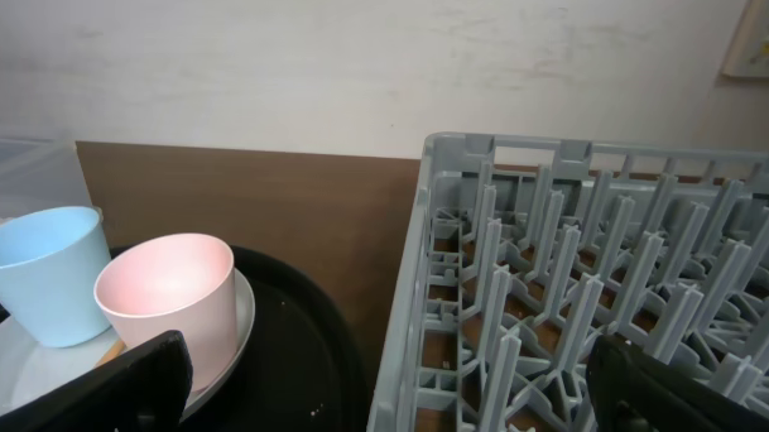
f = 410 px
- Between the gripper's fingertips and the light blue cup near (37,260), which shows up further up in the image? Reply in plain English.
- In the image, the light blue cup near (37,260) appears further up.
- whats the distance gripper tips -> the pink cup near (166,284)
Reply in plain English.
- The pink cup near (166,284) sits 0.233 metres from the gripper's fingertips.
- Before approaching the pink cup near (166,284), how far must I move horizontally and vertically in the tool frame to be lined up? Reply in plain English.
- To center the pink cup near (166,284) on the tool axis, the gripper moves 0.147 metres left and 0.093 metres down.
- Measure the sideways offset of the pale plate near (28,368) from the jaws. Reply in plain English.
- The horizontal offset in the image from the tool tip to the pale plate is 0.251 metres left.
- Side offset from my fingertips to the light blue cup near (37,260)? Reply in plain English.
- Lining my fingers up with the light blue cup near (37,260) takes a sideways move of 0.214 metres left.
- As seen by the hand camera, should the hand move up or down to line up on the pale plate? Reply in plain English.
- Aiming the end effector at the pale plate requires, in the camera image, a move down.
